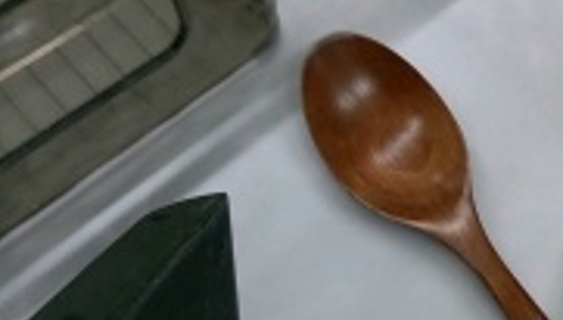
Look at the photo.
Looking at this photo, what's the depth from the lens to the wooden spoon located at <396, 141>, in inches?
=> 8.1 inches
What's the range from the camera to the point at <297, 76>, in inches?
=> 9.0 inches
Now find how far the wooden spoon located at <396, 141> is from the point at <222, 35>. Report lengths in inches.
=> 2.4 inches
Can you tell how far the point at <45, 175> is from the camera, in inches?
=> 8.0 inches
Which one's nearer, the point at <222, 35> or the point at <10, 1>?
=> the point at <10, 1>
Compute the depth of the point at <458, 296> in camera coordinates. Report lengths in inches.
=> 7.7 inches
